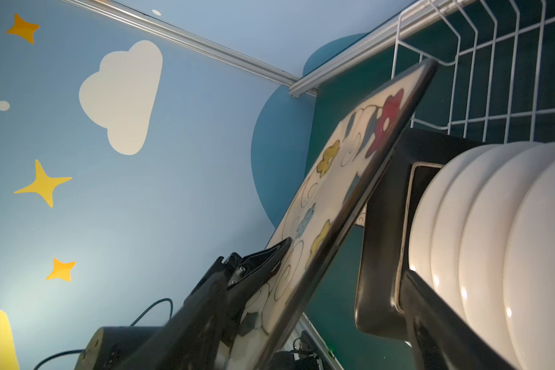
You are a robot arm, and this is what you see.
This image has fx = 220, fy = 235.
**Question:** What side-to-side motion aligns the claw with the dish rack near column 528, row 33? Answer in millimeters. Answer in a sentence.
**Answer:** To be in line with the dish rack near column 528, row 33, the fingertips should slide 293 millimeters right.

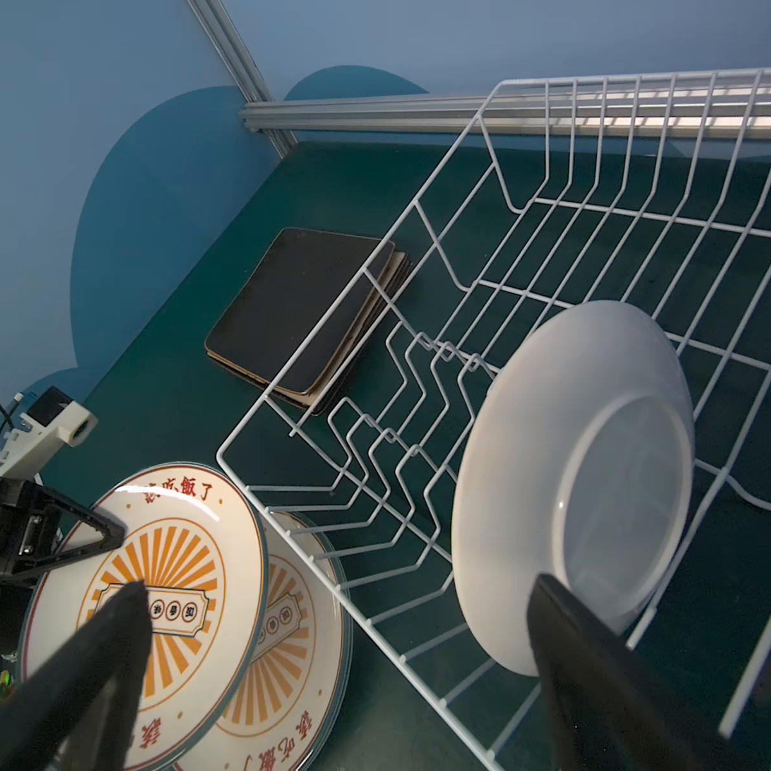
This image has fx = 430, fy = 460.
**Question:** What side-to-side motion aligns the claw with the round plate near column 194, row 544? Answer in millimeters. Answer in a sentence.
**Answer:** To be in line with the round plate near column 194, row 544, the fingertips should slide 101 millimeters left.

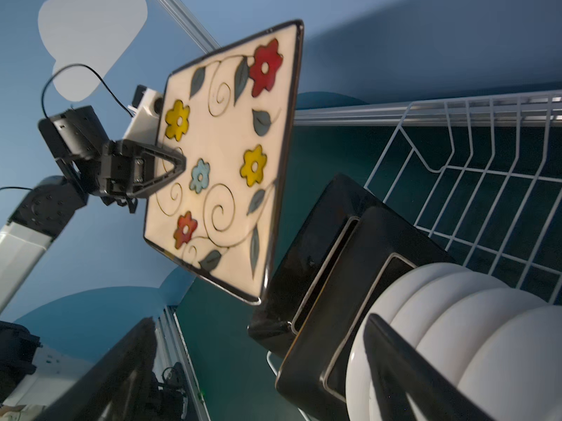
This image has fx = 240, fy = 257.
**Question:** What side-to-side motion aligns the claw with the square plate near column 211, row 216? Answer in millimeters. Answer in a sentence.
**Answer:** To be in line with the square plate near column 211, row 216, the fingertips should slide 43 millimeters left.

